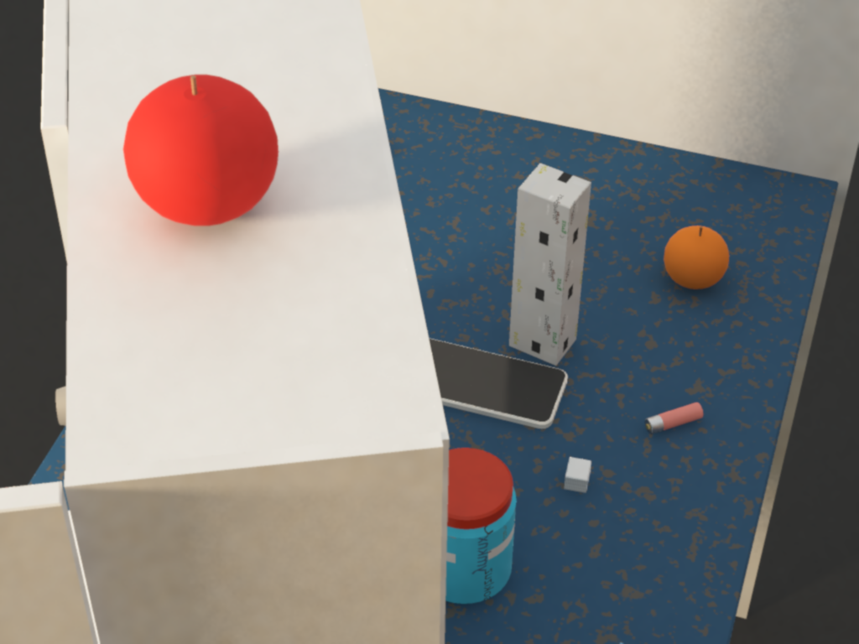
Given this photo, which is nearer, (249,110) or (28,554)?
(28,554)

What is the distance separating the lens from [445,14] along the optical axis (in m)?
1.72

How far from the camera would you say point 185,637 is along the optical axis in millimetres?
848

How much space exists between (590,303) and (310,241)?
73.8cm

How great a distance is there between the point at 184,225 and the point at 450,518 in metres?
0.45

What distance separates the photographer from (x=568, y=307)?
1.49m

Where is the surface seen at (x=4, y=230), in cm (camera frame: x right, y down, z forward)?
(-69.0, -14.9, 276.1)

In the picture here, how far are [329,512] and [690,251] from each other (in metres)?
0.83

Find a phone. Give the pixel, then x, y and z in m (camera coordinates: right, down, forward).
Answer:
[497,384], at (0.060, 0.055, 1.495)

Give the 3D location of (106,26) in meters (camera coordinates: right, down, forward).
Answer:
(-0.191, -0.175, 1.005)

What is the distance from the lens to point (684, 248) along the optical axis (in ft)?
5.12

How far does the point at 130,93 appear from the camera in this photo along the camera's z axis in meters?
0.96

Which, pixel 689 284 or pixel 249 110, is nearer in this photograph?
pixel 249 110

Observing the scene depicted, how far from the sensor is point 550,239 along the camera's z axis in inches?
56.09

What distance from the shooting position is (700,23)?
1.63m

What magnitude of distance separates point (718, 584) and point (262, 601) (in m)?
0.61

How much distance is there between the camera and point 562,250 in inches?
56.12

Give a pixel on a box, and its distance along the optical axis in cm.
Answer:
(549, 262), 144.4 cm

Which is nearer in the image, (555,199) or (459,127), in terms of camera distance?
(555,199)
